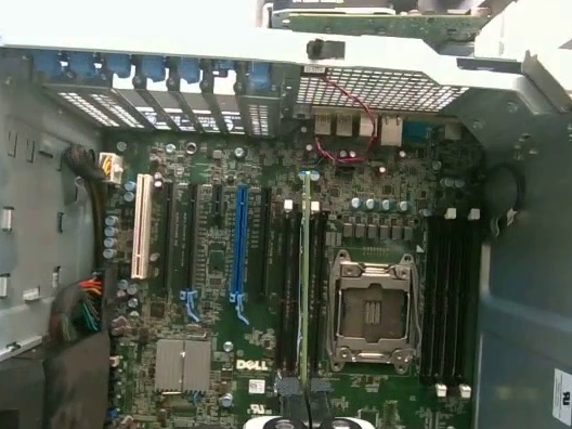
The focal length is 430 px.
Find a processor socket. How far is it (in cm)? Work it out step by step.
Position in the image: (371, 295)
Edge pixels: (371, 361), (373, 263)
Size in the image = sqrt((373 - 371)^2 + (361 - 263)^2) = 98 px
Actual size ≈ 8.3 cm
Depth = focal length * actual size / size in the image = 430 * 8.3 / 98 = 36.4 cm
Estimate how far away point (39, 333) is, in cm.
28.0
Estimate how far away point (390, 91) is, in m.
0.292
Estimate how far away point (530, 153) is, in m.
0.301
